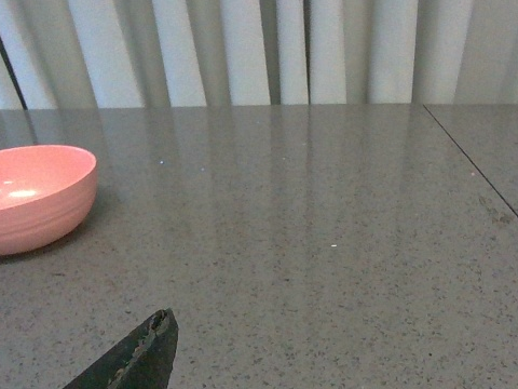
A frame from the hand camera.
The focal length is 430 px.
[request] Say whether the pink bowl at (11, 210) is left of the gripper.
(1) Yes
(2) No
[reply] (1) Yes
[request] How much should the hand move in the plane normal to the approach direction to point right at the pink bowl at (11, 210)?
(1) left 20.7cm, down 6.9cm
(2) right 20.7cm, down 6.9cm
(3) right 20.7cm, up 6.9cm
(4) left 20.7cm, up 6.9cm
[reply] (1) left 20.7cm, down 6.9cm
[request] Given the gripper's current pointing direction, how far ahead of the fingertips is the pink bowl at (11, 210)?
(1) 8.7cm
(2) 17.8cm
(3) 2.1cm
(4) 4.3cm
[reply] (2) 17.8cm
